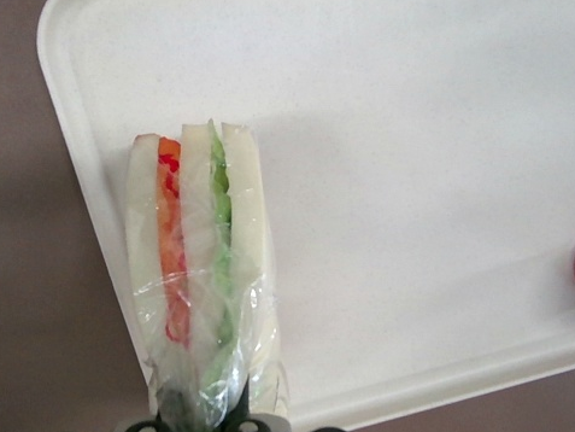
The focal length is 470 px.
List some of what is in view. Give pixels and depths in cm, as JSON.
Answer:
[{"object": "sandwich", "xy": [203, 264], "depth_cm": 13.0}, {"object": "tray", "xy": [429, 132], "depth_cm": 25.4}]

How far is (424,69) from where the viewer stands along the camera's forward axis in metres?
0.25

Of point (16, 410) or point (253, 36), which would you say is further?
point (16, 410)

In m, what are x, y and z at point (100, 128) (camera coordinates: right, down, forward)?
(-0.091, -0.043, 0.227)

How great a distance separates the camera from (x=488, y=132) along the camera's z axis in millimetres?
260

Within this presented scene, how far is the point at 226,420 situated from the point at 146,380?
161 mm

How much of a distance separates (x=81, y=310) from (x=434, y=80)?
0.738ft

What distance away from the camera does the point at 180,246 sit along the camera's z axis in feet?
0.43

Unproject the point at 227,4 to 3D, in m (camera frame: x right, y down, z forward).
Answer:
(-0.029, -0.100, 0.223)

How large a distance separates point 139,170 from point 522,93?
212mm

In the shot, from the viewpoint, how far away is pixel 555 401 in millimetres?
315

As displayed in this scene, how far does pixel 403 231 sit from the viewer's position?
0.872ft

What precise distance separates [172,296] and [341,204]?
0.15 metres

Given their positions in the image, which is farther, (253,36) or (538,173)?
(538,173)

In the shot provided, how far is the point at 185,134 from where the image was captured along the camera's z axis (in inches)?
6.09

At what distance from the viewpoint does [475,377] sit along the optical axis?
297 mm

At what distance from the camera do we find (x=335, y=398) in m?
0.29

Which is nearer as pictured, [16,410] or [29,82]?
[29,82]
